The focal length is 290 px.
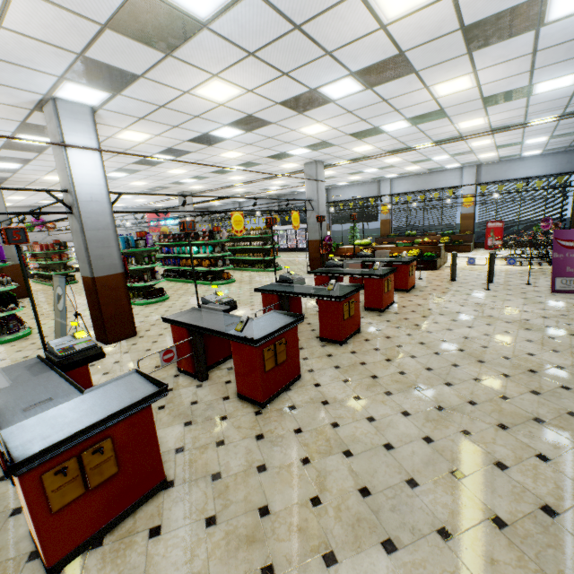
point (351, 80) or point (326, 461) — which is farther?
point (351, 80)

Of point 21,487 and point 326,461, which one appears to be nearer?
point 21,487

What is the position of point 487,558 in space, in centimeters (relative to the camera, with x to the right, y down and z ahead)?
(138, 187, 197)

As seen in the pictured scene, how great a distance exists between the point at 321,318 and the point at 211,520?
3.72m

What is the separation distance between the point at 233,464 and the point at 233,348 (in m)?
1.35

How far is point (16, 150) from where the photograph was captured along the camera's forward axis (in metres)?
8.21

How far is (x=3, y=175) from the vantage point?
1097cm

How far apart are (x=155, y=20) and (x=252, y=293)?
7.71 m

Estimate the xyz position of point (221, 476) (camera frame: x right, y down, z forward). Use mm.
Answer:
(-641, 1845, 2791)

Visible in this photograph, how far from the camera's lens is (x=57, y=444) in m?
1.98

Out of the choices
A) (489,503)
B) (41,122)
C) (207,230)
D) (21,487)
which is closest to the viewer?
(21,487)

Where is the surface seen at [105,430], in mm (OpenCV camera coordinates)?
(-1415, 1122, 2236)

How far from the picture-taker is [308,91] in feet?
19.6

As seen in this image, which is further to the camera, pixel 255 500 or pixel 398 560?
pixel 255 500

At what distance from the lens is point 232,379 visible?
4.57 m

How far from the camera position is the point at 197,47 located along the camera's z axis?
4250mm

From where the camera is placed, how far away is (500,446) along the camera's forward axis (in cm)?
290

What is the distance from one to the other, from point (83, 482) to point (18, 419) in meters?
0.77

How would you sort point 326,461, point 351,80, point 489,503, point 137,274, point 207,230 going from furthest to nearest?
point 207,230 > point 137,274 > point 351,80 > point 326,461 > point 489,503

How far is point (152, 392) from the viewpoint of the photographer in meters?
2.50

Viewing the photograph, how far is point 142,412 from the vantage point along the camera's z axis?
246 centimetres

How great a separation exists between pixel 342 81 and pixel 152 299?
8591mm

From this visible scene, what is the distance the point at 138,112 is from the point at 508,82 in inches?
320
